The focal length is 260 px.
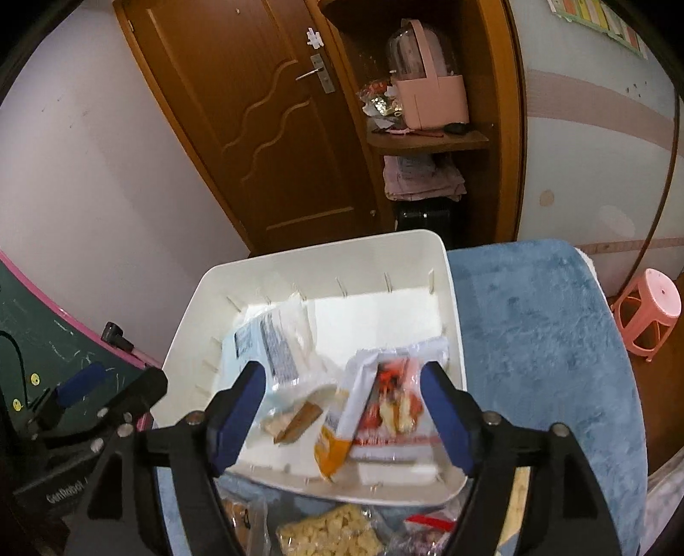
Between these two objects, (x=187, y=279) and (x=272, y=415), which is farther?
(x=187, y=279)

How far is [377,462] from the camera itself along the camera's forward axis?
0.629 ft

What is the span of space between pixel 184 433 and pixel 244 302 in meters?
0.332

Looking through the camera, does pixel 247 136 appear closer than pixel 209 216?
Yes

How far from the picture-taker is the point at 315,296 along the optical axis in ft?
1.138

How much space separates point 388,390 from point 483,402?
0.336 ft

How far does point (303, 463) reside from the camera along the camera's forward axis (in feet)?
0.692

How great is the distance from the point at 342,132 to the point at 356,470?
3.854ft

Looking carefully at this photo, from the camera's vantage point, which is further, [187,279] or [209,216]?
[209,216]

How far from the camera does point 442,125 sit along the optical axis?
22.01 inches

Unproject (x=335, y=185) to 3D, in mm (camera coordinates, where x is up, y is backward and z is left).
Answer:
(459, -1248, 34)

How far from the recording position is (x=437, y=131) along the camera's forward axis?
1.832 ft

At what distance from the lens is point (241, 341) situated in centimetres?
29.7

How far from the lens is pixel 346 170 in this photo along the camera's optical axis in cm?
118.3

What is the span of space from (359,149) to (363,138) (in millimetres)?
67

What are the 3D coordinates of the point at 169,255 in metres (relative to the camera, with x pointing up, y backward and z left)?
(0.113, -0.979, 0.761)

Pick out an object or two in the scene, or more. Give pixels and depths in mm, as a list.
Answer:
- fuzzy blue tabletop (539, 334): 222 mm

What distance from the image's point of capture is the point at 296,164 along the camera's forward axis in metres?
1.167
